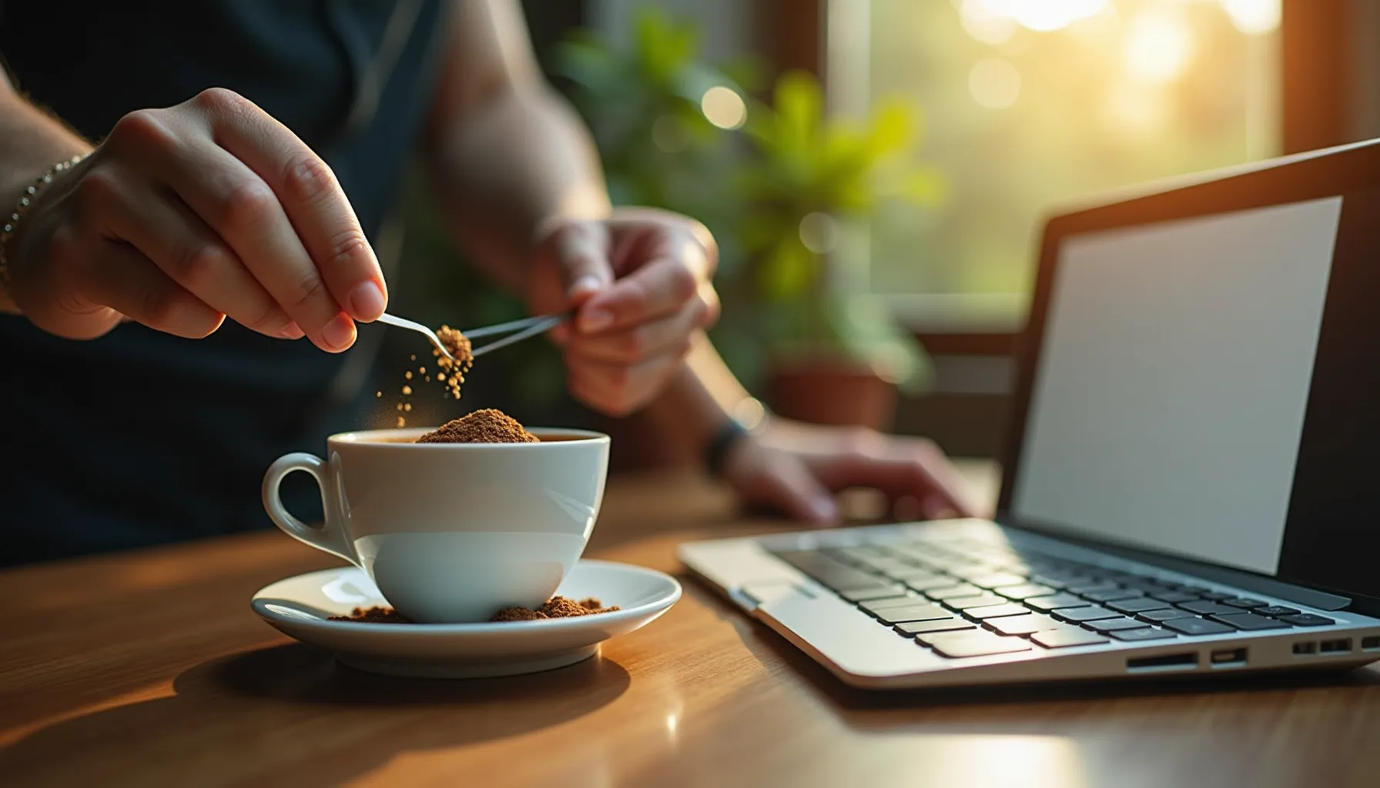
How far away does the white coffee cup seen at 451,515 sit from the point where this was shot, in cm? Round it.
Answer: 54 cm
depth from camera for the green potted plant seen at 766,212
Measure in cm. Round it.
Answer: 144 cm
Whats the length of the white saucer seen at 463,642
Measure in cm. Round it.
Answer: 14 cm
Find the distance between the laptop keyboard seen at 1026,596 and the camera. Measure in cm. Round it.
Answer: 59 cm
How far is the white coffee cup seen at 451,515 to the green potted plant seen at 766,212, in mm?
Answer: 937 mm
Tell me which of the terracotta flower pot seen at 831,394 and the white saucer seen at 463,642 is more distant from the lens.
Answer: the terracotta flower pot
